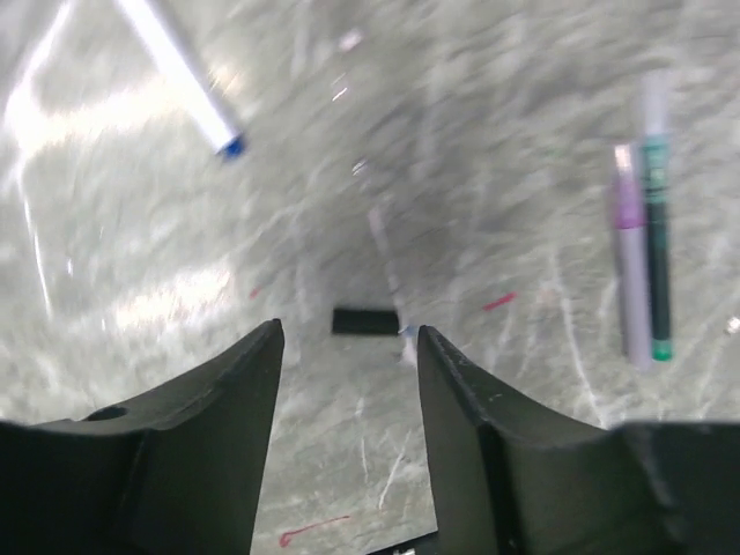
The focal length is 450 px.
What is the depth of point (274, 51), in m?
0.167
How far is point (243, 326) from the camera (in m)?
0.201
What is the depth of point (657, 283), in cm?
21.4
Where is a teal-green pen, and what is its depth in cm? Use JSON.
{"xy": [653, 145], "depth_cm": 19.6}
